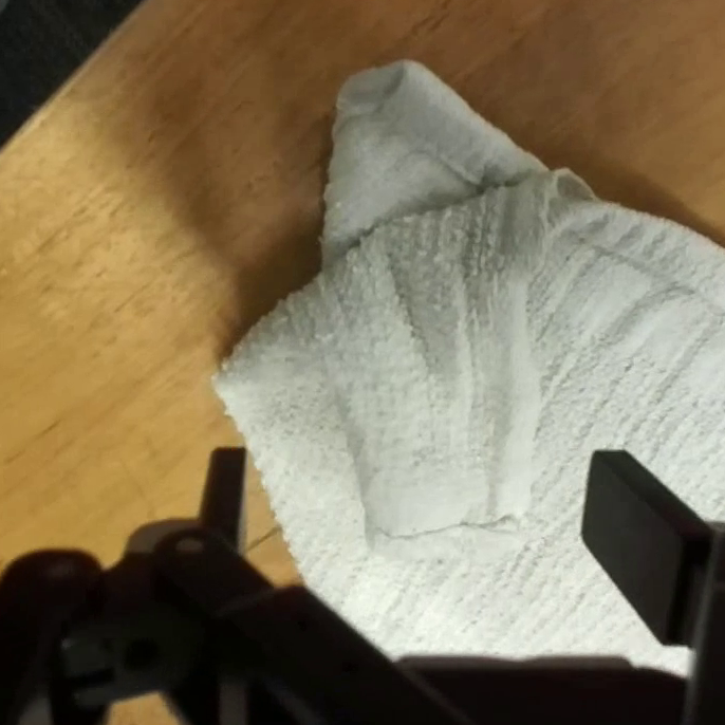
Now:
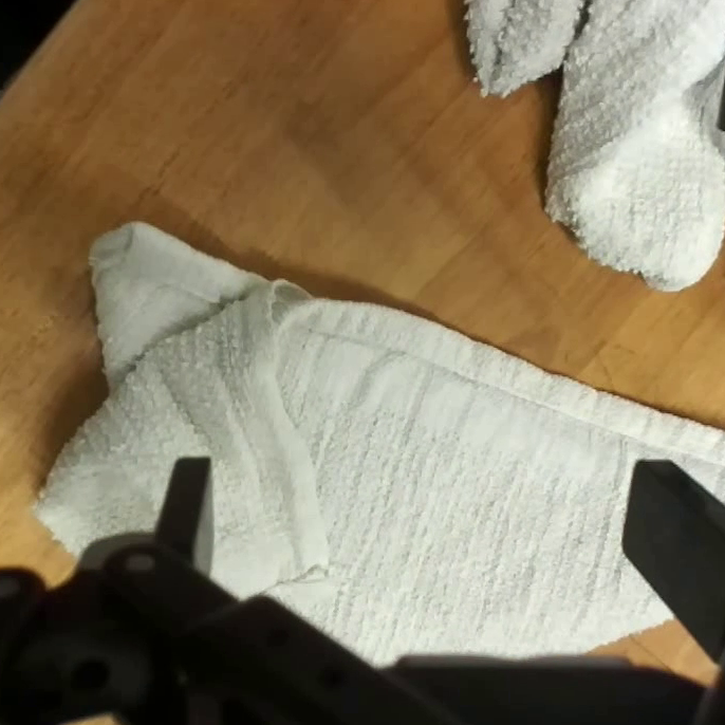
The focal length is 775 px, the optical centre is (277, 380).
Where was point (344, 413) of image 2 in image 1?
[592, 349]
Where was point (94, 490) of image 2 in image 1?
[283, 376]
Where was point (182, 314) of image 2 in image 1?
[429, 190]
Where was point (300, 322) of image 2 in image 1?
[575, 229]
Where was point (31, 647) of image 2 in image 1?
on the gripper
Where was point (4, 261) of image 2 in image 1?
[235, 86]
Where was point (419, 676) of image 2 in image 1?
on the gripper
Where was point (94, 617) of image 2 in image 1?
on the gripper
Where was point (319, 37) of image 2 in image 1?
out of view
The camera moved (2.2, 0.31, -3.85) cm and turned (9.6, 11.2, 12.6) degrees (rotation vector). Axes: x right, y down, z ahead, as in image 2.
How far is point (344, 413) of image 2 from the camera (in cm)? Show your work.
Same point in image 1: (592, 349)
Lens distortion: small
Without the rotation = (592, 349) rotated by (-9.6, -11.2, -12.6) degrees = (428, 428)
Parallax in x = 428 − 344 = 84 px
Pixels from centre = 428 − 277 = 151 px
Depth = (focal length × move right − pixels from centre × move ahead) / parallax = (775 × 2.2 − 151 × (-3.85)) / 84 = (1705 − (-581.35)) / 84 = 2286.35 / 84 = 27.2 cm
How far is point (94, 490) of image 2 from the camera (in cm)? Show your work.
Same point in image 1: (283, 376)
Lens distortion: small
Without the rotation = (283, 376) rotated by (-9.6, -11.2, -12.6) degrees = (143, 523)
Parallax in x = 143 − 94 = 49 px
Pixels from centre = 143 − 277 = -134 px
Depth = (focal length × move right − pixels from centre × move ahead) / parallax = (775 × 2.2 − (-134) × (-3.85)) / 49 = (1705 − 515.9) / 49 = 1189.1 / 49 = 24.3 cm
